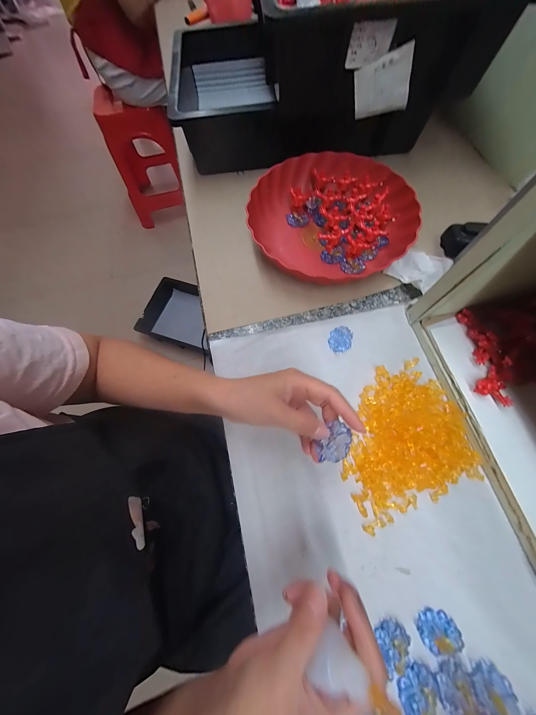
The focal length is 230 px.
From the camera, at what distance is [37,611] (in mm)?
125

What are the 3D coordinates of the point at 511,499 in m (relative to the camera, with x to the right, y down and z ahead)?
(0.249, 0.145, 0.231)

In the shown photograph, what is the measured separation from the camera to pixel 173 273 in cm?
134.9

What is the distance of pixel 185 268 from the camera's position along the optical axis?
1349 millimetres

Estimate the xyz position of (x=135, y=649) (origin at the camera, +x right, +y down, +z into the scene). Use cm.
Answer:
(-9.3, 20.6, 15.9)

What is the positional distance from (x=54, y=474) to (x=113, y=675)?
5.26 inches

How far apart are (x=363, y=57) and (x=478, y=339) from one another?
363 millimetres

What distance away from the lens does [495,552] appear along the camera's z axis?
0.751 ft

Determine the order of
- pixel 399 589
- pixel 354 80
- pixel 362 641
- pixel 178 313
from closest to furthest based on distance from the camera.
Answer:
pixel 362 641 < pixel 399 589 < pixel 354 80 < pixel 178 313

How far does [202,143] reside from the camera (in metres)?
0.383

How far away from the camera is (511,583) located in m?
0.222

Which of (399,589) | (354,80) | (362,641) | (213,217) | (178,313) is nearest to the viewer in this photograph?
(362,641)

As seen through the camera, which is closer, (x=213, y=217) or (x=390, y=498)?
(x=390, y=498)

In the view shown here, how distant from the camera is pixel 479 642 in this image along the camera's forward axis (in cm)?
20.7

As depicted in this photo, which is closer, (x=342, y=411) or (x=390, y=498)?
(x=342, y=411)

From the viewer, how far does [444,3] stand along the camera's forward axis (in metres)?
0.239

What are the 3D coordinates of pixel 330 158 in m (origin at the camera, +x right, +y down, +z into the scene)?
(0.100, -0.319, 0.362)

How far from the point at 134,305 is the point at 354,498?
64.66 inches

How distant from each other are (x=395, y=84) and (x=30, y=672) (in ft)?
2.009

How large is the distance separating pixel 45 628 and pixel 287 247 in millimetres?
434

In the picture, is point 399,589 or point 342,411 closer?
point 342,411

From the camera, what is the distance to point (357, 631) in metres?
0.145

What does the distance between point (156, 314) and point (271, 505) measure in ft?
4.005
